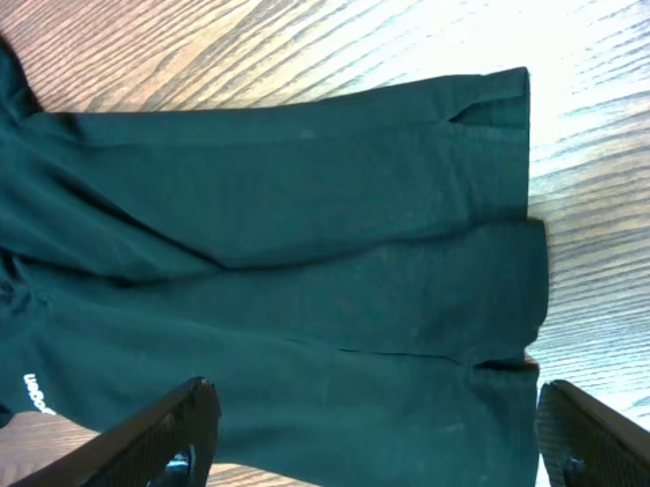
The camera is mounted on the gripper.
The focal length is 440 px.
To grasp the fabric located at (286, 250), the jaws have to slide left.
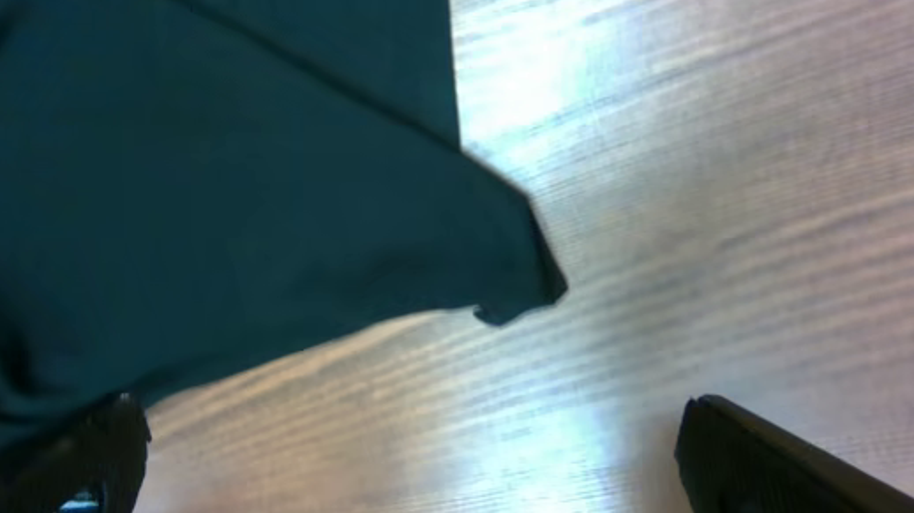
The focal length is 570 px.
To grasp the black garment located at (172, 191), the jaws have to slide left.
